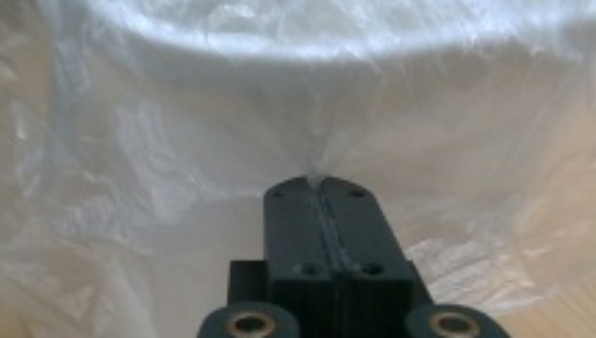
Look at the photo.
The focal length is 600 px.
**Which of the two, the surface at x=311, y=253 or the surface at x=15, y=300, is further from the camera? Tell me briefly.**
The surface at x=15, y=300 is the more distant one.

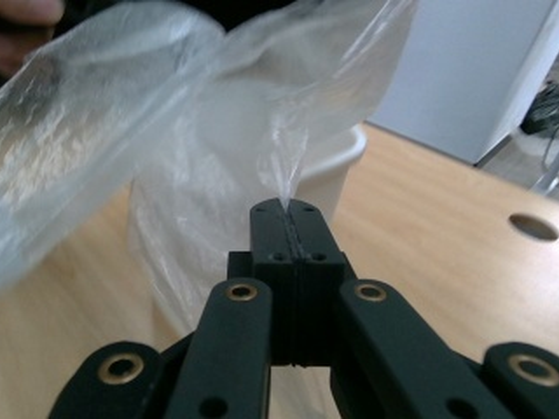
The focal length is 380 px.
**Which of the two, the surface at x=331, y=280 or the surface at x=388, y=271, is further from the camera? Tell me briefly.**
The surface at x=388, y=271 is the more distant one.

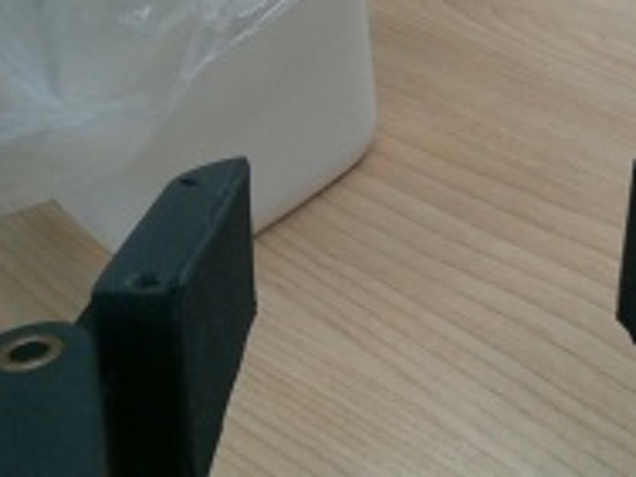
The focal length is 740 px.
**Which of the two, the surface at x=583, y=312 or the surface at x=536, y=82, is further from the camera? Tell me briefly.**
The surface at x=536, y=82 is the more distant one.

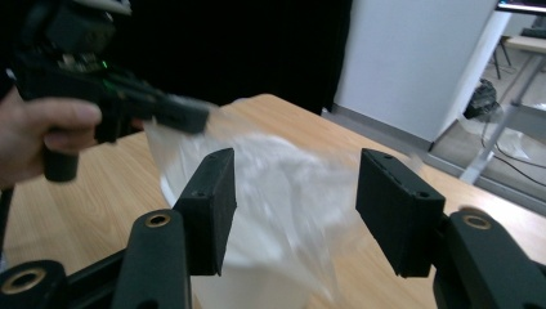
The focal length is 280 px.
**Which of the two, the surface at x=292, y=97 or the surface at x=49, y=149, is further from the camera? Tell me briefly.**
The surface at x=292, y=97 is the more distant one.

